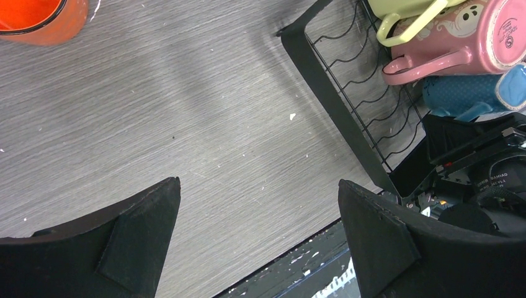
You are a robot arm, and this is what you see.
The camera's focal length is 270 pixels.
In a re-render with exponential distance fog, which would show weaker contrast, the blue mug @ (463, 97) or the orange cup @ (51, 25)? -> the blue mug
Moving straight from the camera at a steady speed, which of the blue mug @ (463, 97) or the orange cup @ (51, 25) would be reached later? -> the blue mug
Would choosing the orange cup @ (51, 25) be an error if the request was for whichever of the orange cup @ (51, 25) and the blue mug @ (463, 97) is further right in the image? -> yes
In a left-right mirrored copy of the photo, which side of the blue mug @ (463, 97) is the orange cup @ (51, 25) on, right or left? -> right
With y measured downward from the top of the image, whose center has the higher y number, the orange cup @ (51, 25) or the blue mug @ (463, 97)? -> the blue mug
